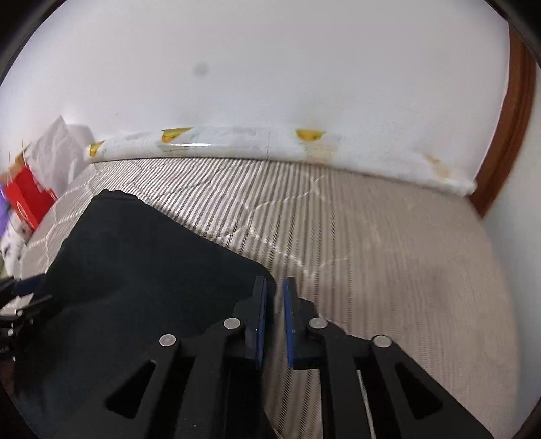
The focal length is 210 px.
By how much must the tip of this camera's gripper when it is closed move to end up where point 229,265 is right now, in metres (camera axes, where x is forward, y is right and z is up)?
(0.047, -0.041, 0.004)

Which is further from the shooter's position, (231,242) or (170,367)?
(231,242)

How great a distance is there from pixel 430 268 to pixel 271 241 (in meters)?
0.205

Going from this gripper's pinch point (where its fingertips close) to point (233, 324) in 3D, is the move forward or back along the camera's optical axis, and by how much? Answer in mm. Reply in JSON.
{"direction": "back", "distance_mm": 52}

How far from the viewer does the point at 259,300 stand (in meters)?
0.096

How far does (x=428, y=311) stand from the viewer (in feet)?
0.561

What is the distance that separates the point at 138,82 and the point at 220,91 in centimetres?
18.3

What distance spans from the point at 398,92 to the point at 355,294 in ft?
1.060

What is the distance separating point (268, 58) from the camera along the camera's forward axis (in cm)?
24.5

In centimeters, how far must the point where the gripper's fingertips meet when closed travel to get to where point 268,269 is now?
7.6

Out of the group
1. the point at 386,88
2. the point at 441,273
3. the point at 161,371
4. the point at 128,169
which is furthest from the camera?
the point at 128,169

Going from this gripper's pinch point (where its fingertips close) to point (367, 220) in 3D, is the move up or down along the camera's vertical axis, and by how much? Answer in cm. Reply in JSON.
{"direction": "up", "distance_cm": 4.5}

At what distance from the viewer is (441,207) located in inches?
11.15

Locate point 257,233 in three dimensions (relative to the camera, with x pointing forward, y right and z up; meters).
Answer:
(0.234, -0.020, -0.008)

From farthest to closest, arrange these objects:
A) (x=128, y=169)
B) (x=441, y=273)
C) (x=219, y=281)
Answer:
(x=128, y=169)
(x=441, y=273)
(x=219, y=281)

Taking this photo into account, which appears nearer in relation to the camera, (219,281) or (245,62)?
(219,281)

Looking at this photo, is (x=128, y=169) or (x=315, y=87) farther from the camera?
(x=128, y=169)

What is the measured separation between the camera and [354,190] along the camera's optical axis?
290mm

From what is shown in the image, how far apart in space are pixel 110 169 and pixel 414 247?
21.85 inches

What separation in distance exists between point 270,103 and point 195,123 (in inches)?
5.69

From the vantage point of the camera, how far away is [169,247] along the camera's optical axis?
178mm

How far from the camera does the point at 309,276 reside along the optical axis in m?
0.202

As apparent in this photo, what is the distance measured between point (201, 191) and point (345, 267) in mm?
211

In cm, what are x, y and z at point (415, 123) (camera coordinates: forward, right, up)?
(28.1, 25.4, 18.8)

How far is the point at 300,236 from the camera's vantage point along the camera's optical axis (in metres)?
0.232

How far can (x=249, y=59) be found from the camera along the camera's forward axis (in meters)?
0.248

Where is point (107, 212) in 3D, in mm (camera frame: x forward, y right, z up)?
(185, -195, 17)
